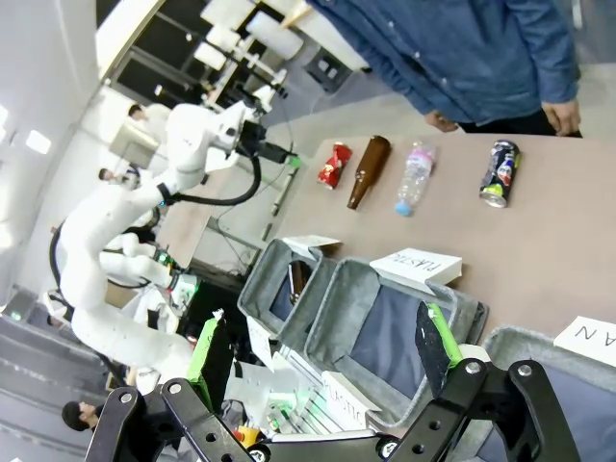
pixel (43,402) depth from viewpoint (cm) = 288
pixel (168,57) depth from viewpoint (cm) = 500
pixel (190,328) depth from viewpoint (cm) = 187
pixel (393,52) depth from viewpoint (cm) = 64
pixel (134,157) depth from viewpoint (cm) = 492
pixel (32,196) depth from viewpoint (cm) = 364
